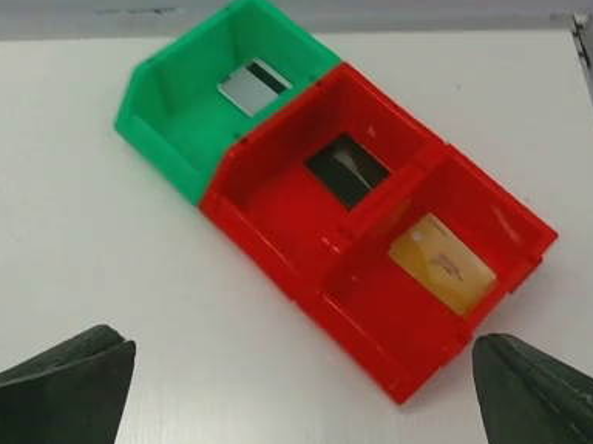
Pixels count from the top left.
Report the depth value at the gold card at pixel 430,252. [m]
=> roughly 0.544 m
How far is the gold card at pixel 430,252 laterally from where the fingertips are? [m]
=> right by 0.107 m
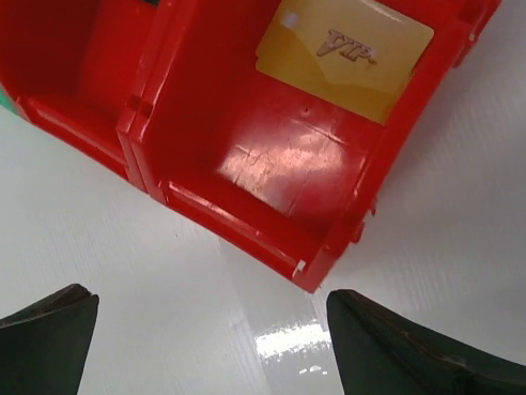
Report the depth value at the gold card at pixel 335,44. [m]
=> roughly 0.237 m
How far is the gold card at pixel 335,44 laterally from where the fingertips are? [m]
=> right by 0.069 m
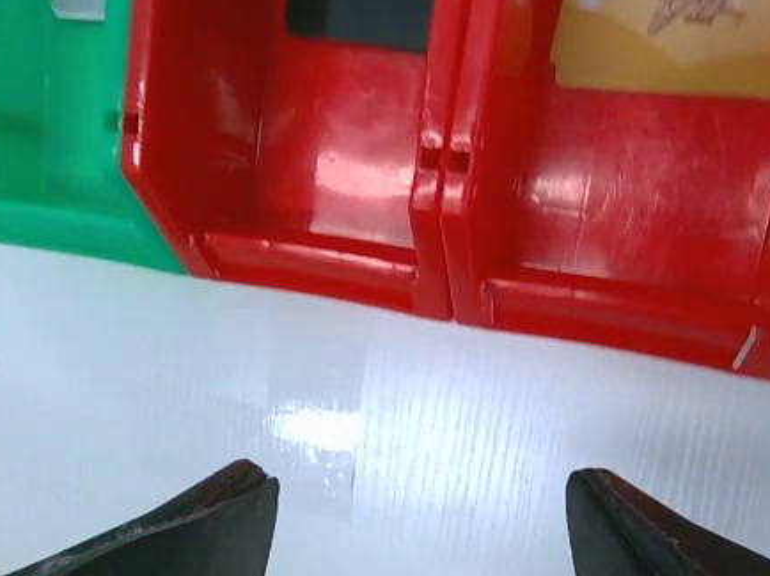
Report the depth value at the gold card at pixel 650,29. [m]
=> roughly 0.259 m
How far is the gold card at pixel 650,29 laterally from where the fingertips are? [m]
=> right by 0.084 m
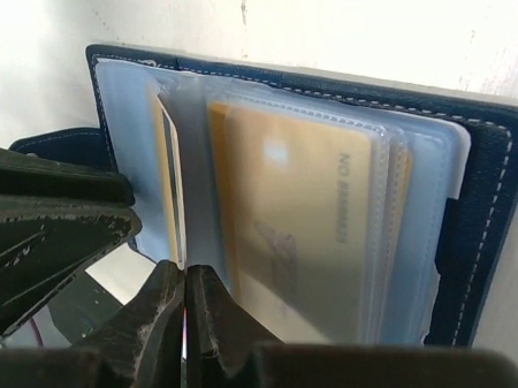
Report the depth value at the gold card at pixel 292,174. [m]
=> roughly 0.126 m
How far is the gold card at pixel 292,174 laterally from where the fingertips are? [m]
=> right by 0.030 m
